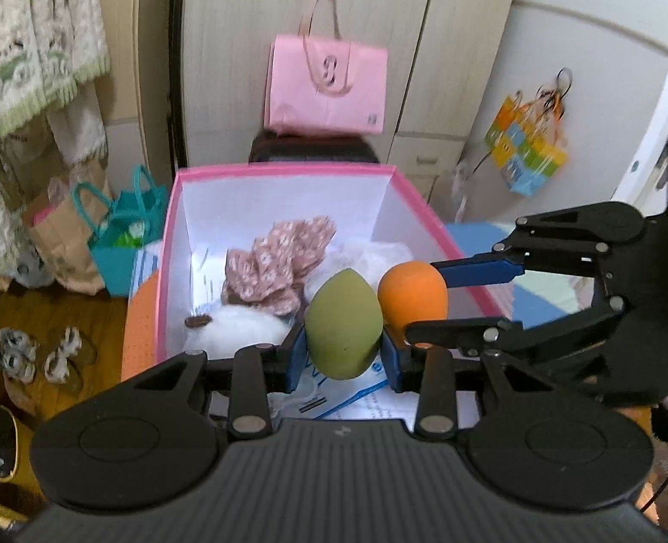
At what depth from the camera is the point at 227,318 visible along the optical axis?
0.188 metres

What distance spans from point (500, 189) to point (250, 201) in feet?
3.408

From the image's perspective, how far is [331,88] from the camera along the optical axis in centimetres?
73.8

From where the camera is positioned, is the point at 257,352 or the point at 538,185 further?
the point at 538,185

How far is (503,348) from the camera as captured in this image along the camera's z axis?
0.118 metres

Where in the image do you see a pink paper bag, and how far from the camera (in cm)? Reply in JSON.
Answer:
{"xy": [326, 93], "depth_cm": 74.1}

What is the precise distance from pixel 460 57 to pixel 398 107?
0.303 m

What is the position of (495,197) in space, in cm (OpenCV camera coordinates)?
(60.0, -27.1, 105.7)

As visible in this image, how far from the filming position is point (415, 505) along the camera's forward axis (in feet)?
0.131

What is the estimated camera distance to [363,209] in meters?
0.320

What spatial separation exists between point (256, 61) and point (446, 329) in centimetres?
87.6

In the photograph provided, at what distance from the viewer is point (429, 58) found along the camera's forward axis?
841 millimetres

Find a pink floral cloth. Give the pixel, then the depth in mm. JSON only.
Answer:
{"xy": [278, 260], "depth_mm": 189}

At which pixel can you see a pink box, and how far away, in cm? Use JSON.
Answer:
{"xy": [268, 169], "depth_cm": 26.0}

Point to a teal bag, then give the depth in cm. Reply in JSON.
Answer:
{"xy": [123, 237], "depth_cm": 78.0}

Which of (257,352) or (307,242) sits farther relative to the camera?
(307,242)

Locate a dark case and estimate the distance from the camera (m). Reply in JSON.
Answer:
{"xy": [311, 149], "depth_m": 0.800}

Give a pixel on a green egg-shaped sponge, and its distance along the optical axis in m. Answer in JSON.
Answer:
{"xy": [343, 325], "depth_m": 0.135}

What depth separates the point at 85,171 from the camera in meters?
0.709

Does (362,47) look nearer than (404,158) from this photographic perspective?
Yes

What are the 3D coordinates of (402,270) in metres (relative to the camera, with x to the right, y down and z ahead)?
(0.037, -0.001, 0.171)

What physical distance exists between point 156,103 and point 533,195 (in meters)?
1.317

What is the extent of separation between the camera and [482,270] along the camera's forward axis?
16.9 cm
